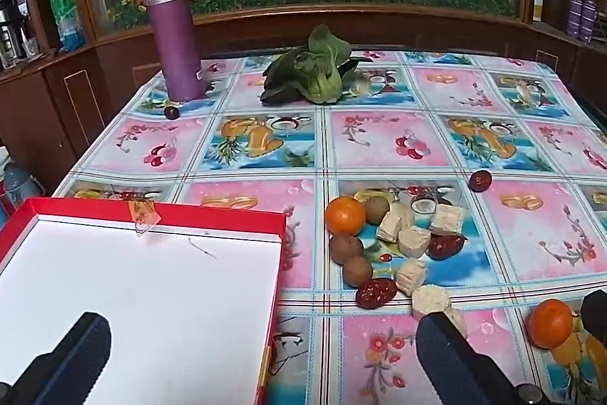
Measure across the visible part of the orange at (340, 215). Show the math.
Physical size: about 3.3 cm
Endpoints: (324, 215), (365, 215)
Size in pixels = 365 - 324 = 41 px
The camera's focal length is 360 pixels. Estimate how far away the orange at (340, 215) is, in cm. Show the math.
Distance from the camera = focal length * physical size / size in pixels = 360 * 3.3 / 41 = 29.0 cm
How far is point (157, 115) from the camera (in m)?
0.505
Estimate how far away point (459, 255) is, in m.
0.256
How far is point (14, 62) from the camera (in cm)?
129.3
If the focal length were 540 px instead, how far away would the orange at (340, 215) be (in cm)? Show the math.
Distance from the camera = focal length * physical size / size in pixels = 540 * 3.3 / 41 = 43.5 cm
